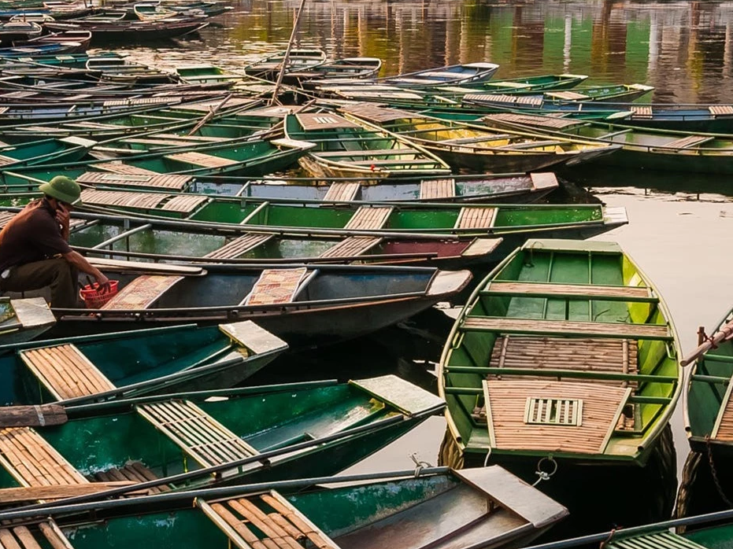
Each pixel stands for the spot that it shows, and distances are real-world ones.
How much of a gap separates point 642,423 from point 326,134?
1135 centimetres

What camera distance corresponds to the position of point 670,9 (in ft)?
169

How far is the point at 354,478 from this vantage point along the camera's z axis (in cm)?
708

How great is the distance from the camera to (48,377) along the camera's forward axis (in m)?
8.98

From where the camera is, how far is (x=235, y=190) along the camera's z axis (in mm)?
14953

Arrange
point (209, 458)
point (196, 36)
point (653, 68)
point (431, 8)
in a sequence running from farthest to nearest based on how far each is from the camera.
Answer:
point (431, 8)
point (196, 36)
point (653, 68)
point (209, 458)

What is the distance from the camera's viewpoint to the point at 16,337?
9737mm

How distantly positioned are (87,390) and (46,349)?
0.99 m

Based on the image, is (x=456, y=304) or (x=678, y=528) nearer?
(x=678, y=528)

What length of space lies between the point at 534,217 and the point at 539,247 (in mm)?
1708

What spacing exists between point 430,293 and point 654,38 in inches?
1281

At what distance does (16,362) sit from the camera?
9494mm

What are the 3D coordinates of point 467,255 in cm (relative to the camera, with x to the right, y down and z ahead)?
(105, -20, 1212)

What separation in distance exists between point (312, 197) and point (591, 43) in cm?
2767

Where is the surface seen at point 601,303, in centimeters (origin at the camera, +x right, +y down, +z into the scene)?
(224, 28, 1103)

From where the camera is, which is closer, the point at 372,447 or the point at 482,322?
the point at 372,447

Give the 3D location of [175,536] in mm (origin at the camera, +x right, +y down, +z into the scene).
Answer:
(-1081, 1492, 6953)

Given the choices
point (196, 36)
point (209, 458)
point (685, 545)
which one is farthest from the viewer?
point (196, 36)

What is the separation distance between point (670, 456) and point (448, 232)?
13.8 ft

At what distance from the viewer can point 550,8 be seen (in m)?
53.8

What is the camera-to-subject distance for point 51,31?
3881 centimetres

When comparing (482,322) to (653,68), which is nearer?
(482,322)

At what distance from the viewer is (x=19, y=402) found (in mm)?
9516
